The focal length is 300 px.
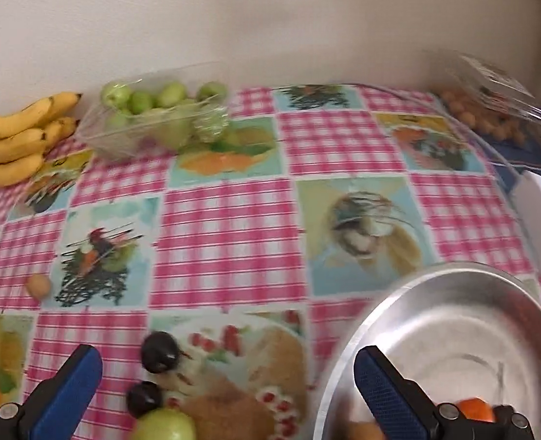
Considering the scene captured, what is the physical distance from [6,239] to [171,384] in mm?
296

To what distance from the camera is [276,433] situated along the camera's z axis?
0.156 metres

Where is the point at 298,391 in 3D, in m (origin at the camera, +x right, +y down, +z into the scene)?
(0.022, 0.111, 0.173)

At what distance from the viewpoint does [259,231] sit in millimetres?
252

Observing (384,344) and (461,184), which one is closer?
(384,344)

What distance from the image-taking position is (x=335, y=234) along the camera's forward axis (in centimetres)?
24.8

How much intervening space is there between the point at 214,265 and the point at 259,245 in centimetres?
4.0

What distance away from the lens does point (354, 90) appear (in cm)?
39.4

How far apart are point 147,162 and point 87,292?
0.163 metres

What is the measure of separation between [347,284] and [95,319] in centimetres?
20.7

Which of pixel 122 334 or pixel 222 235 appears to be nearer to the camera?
pixel 122 334

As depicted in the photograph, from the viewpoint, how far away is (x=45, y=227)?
0.898ft

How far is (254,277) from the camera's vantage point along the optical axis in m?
0.226

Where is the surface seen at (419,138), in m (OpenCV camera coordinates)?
(0.184, -0.103, 0.325)

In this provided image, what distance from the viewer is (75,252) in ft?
0.822

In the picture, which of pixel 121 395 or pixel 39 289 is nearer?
pixel 121 395

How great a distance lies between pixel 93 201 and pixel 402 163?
1.105ft

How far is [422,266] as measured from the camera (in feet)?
0.741

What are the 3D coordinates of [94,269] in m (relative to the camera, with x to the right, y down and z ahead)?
(-0.161, 0.042, 0.238)

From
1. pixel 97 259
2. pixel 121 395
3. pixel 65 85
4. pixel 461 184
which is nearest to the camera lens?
pixel 121 395

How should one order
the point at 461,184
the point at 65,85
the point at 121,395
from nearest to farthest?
1. the point at 121,395
2. the point at 461,184
3. the point at 65,85

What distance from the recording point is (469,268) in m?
0.185
